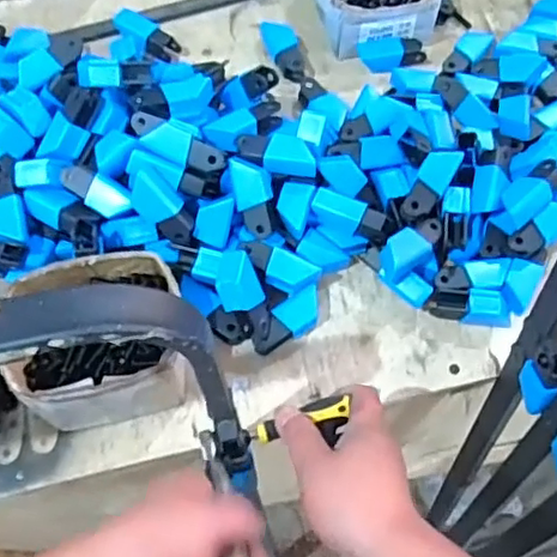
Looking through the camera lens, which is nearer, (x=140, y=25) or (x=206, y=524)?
(x=206, y=524)

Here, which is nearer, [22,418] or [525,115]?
[22,418]

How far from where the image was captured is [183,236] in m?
0.68

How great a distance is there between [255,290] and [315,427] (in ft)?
0.61

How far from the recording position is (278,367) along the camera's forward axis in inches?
27.10

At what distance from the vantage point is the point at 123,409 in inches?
24.99

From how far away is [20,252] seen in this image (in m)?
0.68

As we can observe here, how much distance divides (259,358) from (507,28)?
58.5 centimetres

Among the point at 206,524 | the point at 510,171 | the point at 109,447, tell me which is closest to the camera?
the point at 206,524

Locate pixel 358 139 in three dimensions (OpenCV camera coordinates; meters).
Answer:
(0.090, -0.155, 0.744)

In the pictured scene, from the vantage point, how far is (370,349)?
0.69m

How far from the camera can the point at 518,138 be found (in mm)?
779

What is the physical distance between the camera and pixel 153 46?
0.83 m

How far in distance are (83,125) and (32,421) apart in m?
0.31

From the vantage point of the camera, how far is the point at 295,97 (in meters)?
0.82

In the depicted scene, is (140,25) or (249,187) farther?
(140,25)

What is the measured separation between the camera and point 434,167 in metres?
0.69

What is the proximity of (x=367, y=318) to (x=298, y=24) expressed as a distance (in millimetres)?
436

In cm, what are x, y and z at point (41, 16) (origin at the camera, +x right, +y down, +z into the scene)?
(-31.4, -34.8, 89.8)

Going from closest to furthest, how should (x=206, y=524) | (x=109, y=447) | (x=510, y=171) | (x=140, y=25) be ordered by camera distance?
(x=206, y=524) < (x=109, y=447) < (x=510, y=171) < (x=140, y=25)

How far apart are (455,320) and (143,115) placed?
395 mm

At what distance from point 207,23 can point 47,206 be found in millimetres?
348

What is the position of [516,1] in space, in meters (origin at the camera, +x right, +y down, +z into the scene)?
(0.342, -0.397, 0.935)
